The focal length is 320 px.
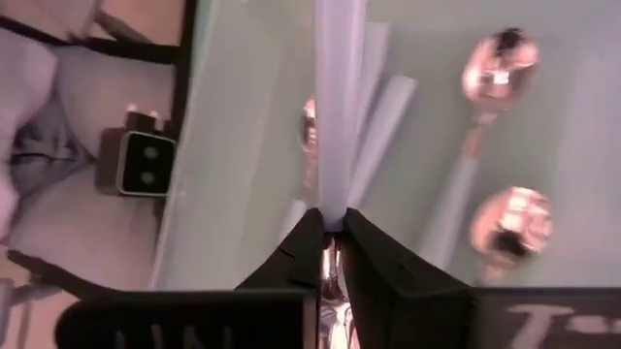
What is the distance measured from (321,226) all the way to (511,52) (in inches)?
5.61

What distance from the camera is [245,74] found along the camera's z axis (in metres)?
0.234

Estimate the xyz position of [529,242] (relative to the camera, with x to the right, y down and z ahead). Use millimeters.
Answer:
(106, 34, 151)

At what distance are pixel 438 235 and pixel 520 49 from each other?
4.08 inches

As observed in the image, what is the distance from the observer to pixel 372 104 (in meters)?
0.194

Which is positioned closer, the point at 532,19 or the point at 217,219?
the point at 532,19

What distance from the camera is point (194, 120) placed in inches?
9.46

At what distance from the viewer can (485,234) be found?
16.4cm

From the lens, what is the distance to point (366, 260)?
0.245ft

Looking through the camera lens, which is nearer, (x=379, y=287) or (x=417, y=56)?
(x=379, y=287)

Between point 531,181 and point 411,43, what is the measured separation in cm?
10.1

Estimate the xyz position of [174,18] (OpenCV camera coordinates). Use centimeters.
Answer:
(-11.5, -13.1, 26.7)

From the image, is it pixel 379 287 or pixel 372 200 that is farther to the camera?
pixel 372 200

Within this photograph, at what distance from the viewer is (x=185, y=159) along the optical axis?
9.17 inches

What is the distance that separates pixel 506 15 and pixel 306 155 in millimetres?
137

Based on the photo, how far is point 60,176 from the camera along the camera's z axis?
1.024ft

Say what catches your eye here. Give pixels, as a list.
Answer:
- light-blue spoon [337, 107]

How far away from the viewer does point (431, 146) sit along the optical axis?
0.179 meters
